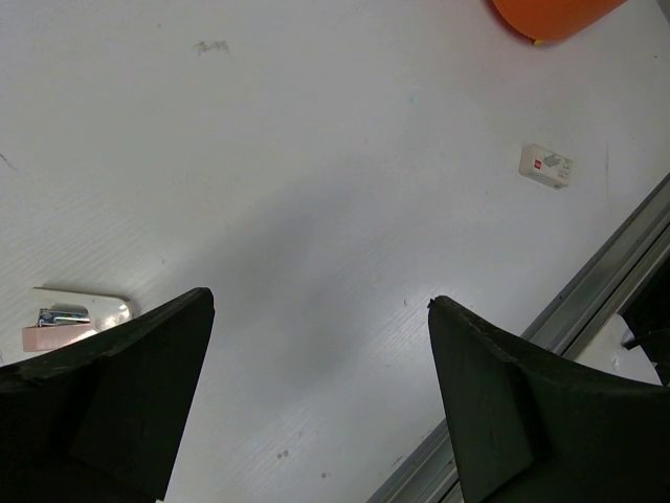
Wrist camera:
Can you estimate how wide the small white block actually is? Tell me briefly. Measured across, the small white block comes to 3.4 cm.
